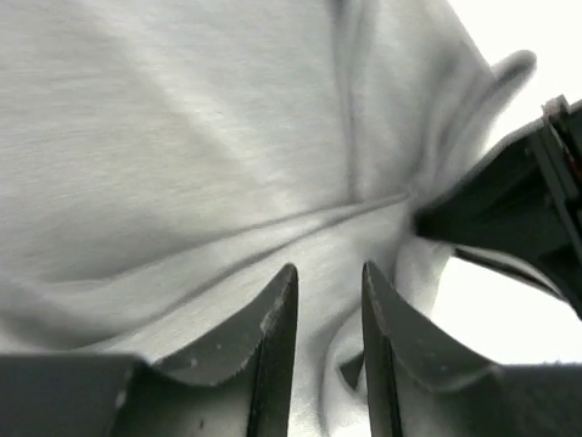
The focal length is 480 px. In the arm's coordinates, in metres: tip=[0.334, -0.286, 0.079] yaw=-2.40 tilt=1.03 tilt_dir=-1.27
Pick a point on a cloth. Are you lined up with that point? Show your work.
Cloth: pixel (186, 106)
Going straight down, the gripper lands at: (235, 256)
Error right in the image ≈ -0.022 m
Error up in the image ≈ 0.061 m
Image right, in the arm's axes = (cos(yaw), sin(yaw)) = (cos(-2.40), sin(-2.40)) = (-0.737, -0.675)
Image up, in the arm's axes = (-sin(yaw), cos(yaw)) = (0.675, -0.737)
Move = error right * image right + error up * image up = -0.022 * (-0.737, -0.675) + 0.061 * (0.675, -0.737) = (0.057, -0.030) m
Goal = tip + move = (0.334, -0.286) + (0.057, -0.030) = (0.391, -0.316) m
Distance to move = sqrt(0.057^2 + (-0.030)^2) = 0.064 m
Lined up (within 0.02 m)? 0.064 >= 0.02, so no
